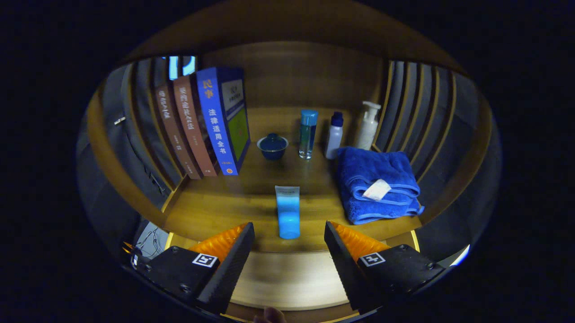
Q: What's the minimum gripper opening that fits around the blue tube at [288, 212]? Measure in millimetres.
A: 36 mm wide.
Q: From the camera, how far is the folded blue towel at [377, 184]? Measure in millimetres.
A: That's 208 mm.
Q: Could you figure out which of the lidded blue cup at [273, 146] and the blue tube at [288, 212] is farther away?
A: The lidded blue cup is farther.
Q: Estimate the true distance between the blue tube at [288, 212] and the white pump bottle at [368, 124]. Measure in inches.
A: Roughly 11.6 in.
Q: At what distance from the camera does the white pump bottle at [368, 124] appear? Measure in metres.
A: It's about 0.312 m away.
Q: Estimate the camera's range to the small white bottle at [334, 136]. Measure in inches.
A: It's roughly 13.0 in from the lens.
